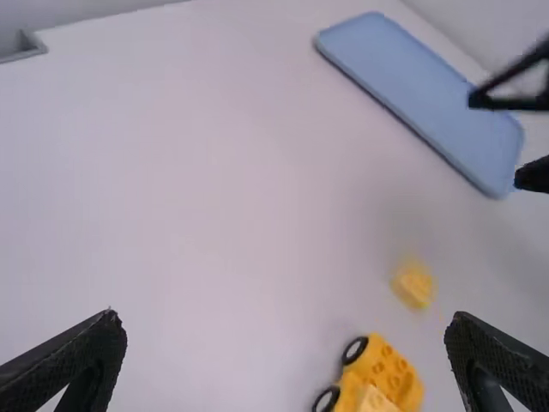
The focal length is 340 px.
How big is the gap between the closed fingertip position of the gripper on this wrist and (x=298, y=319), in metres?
0.191

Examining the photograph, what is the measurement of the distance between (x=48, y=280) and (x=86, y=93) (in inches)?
7.29

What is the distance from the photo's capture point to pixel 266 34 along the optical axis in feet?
1.604

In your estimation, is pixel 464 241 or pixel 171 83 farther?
pixel 464 241

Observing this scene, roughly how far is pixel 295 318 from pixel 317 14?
1.765 feet

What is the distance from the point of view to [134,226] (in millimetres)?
265

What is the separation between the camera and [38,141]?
10.71 inches

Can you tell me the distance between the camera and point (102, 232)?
253mm

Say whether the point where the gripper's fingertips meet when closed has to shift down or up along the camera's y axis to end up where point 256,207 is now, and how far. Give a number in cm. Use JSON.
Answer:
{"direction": "up", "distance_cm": 3.6}

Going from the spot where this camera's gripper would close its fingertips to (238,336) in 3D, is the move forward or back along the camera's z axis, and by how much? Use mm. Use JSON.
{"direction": "forward", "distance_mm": 157}

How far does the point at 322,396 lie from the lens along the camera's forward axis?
0.247 metres

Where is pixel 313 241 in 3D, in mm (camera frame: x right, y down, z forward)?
(30, 31, 323)

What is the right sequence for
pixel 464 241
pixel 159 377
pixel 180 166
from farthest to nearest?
1. pixel 464 241
2. pixel 180 166
3. pixel 159 377

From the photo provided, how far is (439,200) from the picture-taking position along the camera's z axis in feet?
1.425

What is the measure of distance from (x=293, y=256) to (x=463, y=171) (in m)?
0.325

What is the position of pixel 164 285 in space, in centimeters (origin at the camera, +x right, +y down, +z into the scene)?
(-8.8, 5.7, 25.0)

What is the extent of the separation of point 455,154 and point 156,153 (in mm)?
412

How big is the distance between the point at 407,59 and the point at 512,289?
43.4 cm

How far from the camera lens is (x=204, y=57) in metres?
0.408

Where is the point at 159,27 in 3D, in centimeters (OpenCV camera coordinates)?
(-15.0, -22.3, 40.8)

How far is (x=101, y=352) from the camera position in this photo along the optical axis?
8.3cm

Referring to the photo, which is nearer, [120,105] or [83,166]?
[83,166]

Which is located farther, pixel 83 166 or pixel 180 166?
pixel 180 166

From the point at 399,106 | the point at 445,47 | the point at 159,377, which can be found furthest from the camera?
the point at 445,47

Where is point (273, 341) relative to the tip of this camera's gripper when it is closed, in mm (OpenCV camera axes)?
(-7, 68, 164)

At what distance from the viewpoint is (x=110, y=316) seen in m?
0.088

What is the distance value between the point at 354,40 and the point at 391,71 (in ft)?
0.277
